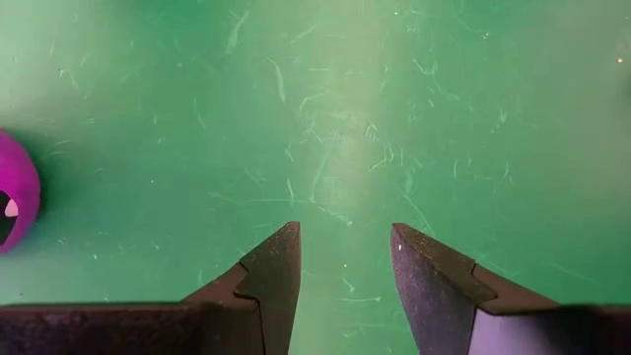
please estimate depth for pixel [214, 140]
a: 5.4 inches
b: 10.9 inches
b
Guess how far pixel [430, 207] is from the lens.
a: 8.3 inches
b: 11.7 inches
b
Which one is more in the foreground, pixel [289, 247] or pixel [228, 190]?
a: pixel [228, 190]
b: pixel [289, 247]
b
